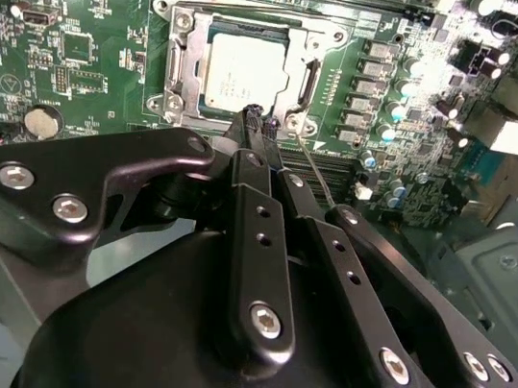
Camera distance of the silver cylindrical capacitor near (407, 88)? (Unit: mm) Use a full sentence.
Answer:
Relative to the camera, the silver cylindrical capacitor near (407, 88) sits at a depth of 208 mm.
